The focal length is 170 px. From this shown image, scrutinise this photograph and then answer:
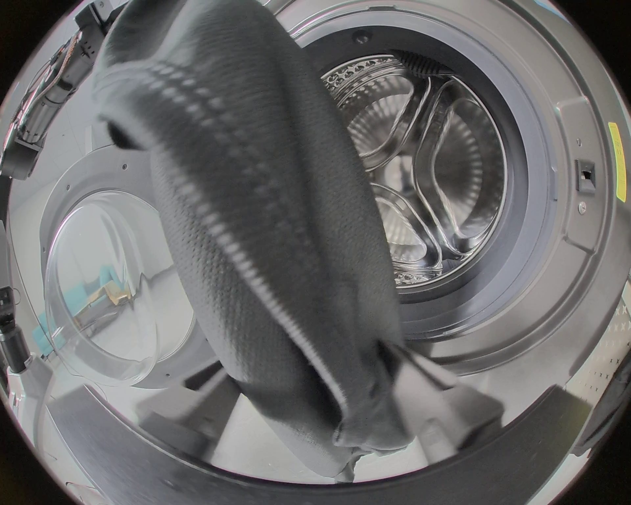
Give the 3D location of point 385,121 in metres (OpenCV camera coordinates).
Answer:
(0.156, -0.293, 0.312)

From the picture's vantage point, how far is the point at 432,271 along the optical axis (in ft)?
1.307

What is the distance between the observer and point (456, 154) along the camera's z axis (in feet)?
0.855

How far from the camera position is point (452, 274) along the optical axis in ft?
0.571

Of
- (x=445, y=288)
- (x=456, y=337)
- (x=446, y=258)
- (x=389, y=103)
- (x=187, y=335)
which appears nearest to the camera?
(x=456, y=337)

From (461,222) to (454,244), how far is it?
5.7 centimetres

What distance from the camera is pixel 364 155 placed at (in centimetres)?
37.6

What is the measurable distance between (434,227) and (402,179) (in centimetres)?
13.3

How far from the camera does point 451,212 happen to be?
1.038 ft

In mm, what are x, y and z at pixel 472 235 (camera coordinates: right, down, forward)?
(367, -37, 313)

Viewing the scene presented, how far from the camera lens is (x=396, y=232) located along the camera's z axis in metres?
0.423

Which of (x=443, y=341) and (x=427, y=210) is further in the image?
(x=427, y=210)

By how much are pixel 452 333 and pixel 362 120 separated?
17.73 inches

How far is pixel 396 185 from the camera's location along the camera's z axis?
0.356m

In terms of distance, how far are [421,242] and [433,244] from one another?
0.032 m

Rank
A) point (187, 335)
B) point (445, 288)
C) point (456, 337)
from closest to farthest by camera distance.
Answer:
point (456, 337) < point (445, 288) < point (187, 335)

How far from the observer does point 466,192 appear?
11.19 inches

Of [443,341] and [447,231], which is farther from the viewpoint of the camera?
[447,231]

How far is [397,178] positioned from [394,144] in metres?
0.077

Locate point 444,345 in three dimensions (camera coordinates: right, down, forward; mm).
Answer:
(130, 95, 135)

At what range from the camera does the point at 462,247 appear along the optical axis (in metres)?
0.332

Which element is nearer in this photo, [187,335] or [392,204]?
[187,335]

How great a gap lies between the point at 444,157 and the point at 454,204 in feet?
0.343
